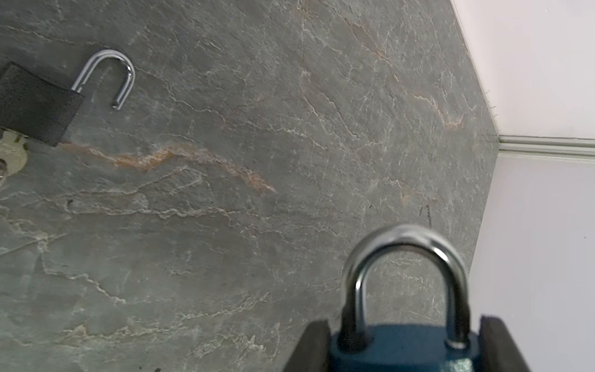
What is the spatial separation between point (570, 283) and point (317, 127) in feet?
1.905

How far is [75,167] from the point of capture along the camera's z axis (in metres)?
0.245

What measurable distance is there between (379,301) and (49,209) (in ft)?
1.146

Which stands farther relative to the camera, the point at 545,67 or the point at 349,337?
the point at 545,67

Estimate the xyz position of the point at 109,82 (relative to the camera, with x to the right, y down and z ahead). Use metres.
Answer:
(-0.105, -0.059, 0.248)

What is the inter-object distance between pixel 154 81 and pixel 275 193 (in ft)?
0.414

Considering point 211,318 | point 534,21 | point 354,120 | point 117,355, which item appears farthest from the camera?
point 534,21

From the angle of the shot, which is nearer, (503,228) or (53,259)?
(53,259)

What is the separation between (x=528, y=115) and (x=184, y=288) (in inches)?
28.67

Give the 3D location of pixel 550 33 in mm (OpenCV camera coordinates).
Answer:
(423, -239, 524)

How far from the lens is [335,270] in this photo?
0.407m

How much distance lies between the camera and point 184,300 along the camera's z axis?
0.299 metres

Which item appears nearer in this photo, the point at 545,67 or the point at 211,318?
the point at 211,318

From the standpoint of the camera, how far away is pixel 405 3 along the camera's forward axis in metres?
0.445

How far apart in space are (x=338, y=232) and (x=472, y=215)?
0.397 m

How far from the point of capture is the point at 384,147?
0.447 m

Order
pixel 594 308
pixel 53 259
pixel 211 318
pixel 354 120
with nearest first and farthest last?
pixel 53 259, pixel 211 318, pixel 354 120, pixel 594 308

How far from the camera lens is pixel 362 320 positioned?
93mm

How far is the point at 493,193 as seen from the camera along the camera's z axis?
2.482 feet

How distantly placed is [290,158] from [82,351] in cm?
17.5

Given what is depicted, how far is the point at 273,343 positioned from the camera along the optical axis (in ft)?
1.180

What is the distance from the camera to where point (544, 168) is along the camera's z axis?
720mm

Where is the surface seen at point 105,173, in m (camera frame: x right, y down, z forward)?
(-0.106, -0.009, 0.255)
